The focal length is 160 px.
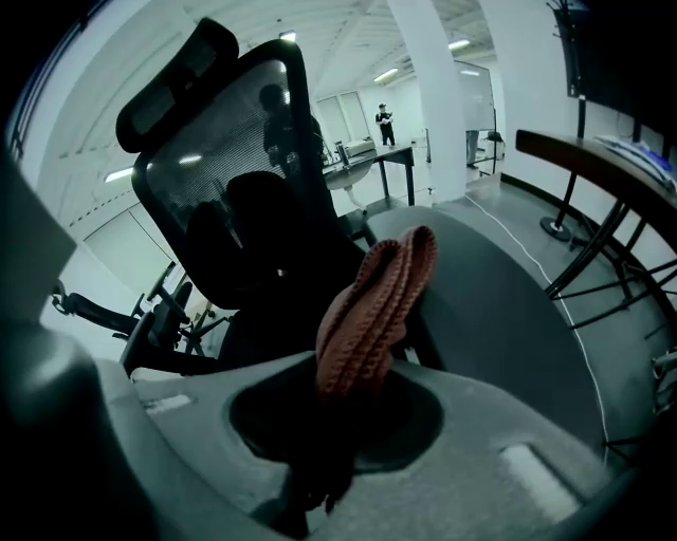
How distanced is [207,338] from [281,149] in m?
1.54

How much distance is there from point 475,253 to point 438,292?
0.04 metres

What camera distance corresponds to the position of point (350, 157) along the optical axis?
110.8 cm

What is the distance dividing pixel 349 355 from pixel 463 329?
0.06 m

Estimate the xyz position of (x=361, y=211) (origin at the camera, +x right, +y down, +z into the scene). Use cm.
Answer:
(19.7, -58.6, 149.2)

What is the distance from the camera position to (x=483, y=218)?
3.194ft

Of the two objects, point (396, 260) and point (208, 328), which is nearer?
point (396, 260)

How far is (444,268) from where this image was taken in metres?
0.10

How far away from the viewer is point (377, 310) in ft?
0.25

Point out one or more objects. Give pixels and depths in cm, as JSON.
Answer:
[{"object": "folded cloth", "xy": [377, 302], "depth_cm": 7.8}]

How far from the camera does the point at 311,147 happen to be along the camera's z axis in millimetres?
236

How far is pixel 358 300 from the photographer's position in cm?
8.6

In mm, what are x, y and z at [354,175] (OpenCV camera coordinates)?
(97, -673, 1019)

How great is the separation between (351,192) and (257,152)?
107.2 cm

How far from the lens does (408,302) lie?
3.01 inches

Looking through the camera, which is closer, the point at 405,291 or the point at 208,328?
the point at 405,291

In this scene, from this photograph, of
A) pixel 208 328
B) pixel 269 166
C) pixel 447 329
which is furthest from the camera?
pixel 208 328

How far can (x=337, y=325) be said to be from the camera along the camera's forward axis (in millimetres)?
85
